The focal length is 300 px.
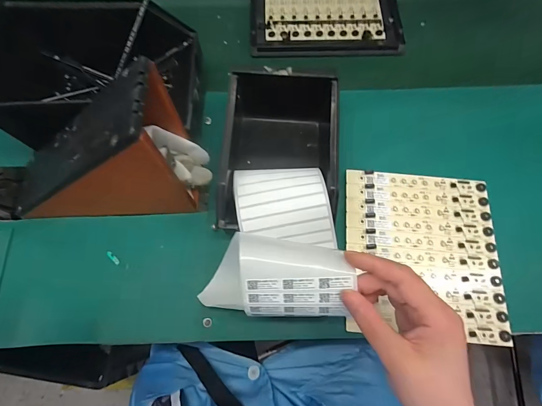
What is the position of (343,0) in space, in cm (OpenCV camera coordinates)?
(12.6, -35.3, 52.1)

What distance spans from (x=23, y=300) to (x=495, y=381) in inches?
48.79

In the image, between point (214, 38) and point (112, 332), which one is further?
point (214, 38)

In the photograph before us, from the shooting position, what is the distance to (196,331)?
508 millimetres

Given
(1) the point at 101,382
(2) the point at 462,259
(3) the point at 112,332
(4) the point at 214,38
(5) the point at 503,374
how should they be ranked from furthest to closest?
(5) the point at 503,374 → (1) the point at 101,382 → (4) the point at 214,38 → (3) the point at 112,332 → (2) the point at 462,259

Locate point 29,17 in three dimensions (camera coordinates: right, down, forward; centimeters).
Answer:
(-30.7, -23.6, 37.9)

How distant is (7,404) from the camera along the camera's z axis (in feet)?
3.12

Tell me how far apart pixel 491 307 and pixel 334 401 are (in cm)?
23.6

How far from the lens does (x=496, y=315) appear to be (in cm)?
33.6

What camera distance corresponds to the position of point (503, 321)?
33.3 cm

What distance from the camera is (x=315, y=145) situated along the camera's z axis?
416 millimetres

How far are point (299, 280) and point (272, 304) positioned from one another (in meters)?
0.03

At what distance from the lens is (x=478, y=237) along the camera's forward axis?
36.7 centimetres

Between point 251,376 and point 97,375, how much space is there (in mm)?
438

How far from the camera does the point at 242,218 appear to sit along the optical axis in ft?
1.07

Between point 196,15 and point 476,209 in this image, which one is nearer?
point 476,209

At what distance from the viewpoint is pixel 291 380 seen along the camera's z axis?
438 millimetres

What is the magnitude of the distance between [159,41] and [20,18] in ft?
0.56

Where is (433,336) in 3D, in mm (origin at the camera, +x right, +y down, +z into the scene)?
(118, 97, 217)

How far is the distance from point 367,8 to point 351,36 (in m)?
0.07

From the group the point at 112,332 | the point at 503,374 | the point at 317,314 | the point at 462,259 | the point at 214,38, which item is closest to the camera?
the point at 317,314

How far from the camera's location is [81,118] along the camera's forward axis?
30.4cm
